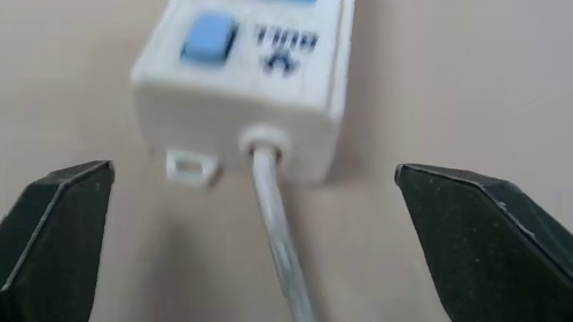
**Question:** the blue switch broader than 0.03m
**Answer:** No

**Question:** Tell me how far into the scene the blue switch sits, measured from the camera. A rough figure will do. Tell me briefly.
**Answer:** It's 0.12m away.

